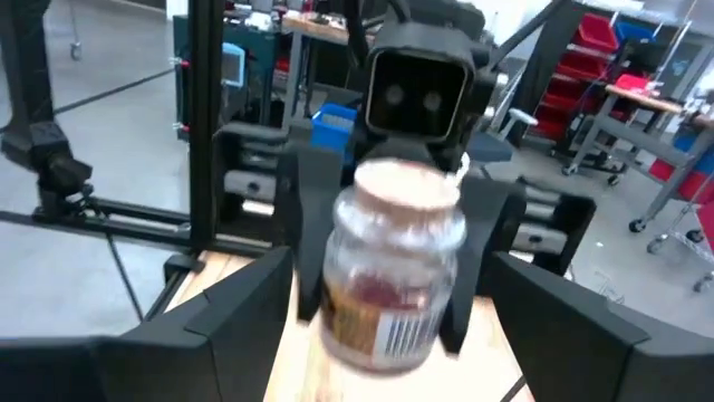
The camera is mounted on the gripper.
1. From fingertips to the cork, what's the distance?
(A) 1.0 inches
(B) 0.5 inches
A
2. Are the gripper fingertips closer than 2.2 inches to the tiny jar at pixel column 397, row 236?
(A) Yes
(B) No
A
